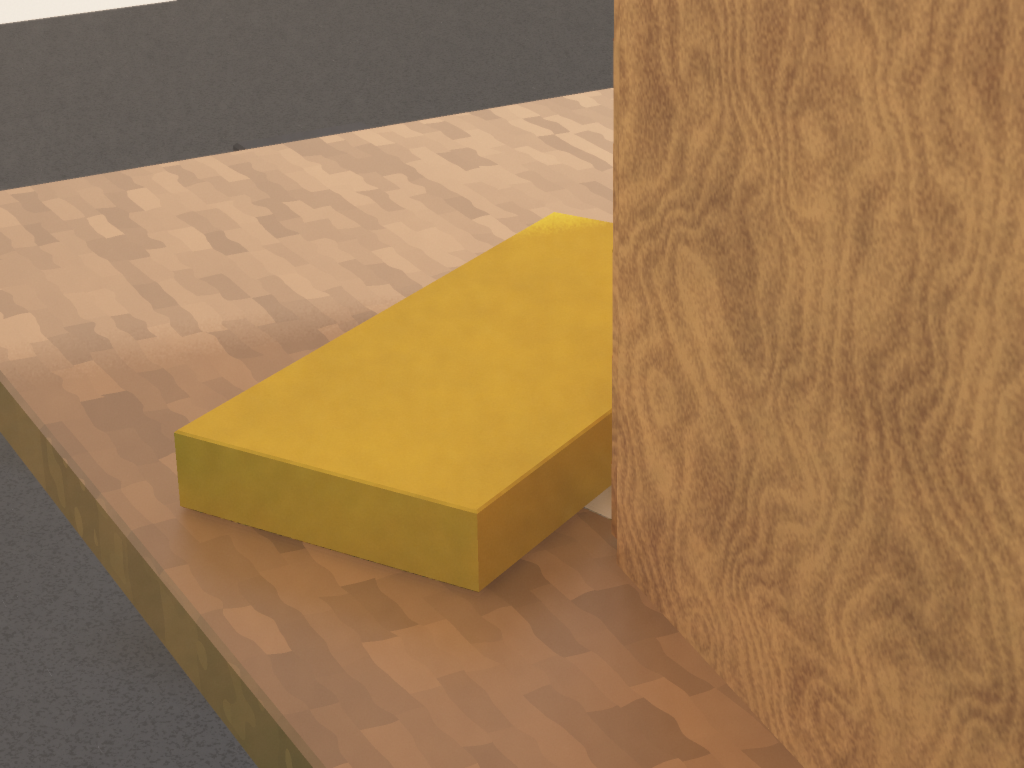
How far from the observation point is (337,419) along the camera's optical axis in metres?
0.719

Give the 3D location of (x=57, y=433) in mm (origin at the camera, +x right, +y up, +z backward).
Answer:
(-165, -18, -782)

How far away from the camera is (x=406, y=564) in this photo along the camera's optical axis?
2.231ft

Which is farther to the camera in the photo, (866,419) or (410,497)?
(410,497)

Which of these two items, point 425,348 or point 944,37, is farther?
point 425,348

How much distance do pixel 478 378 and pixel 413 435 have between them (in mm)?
50

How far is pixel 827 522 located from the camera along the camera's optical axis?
1.785 ft

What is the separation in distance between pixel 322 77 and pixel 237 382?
387.6 cm

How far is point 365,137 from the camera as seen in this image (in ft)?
3.623

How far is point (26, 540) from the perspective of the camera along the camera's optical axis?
2.706 m

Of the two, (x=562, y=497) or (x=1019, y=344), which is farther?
(x=562, y=497)

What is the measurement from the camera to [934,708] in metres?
0.508

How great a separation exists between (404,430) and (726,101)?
0.649ft

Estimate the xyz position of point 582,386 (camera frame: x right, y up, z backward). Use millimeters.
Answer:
(24, -1, -741)

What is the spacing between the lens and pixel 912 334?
0.490 m

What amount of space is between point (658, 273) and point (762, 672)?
117mm

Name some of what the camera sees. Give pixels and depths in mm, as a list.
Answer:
- box (433,418): 719 mm

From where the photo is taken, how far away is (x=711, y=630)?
2.046 feet
